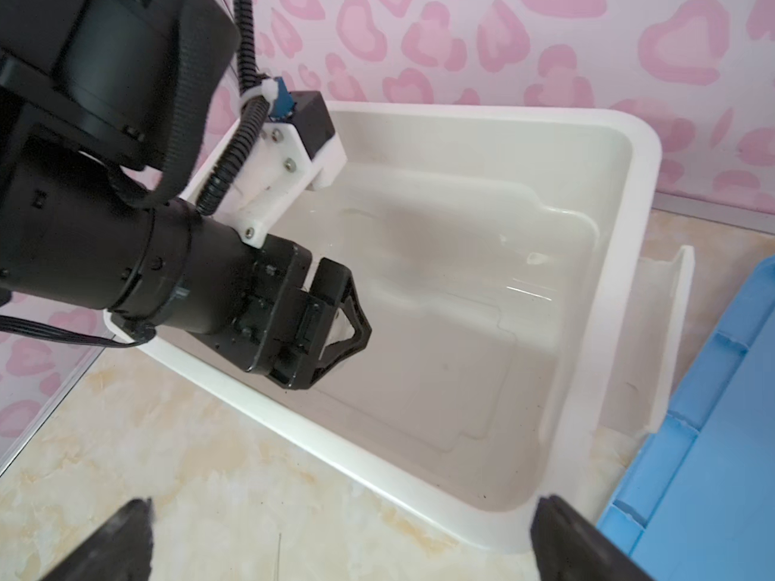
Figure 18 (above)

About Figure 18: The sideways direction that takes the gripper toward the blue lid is right.
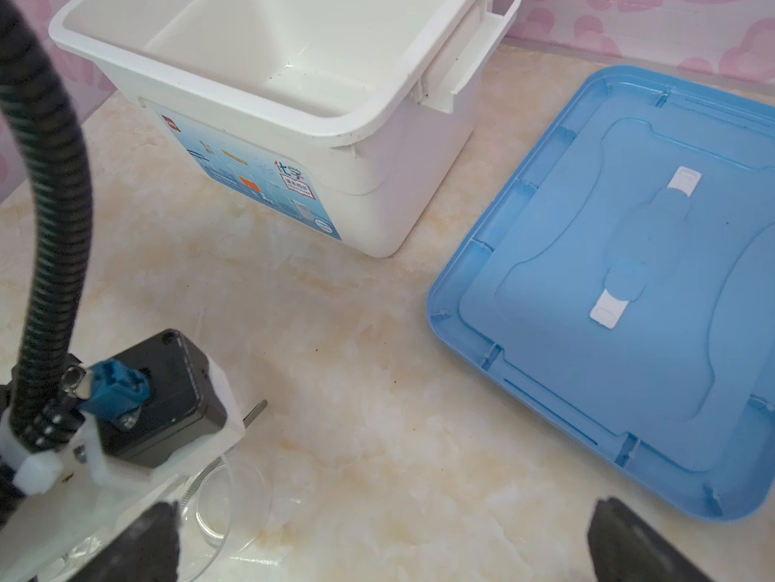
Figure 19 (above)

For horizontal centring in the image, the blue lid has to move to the left.
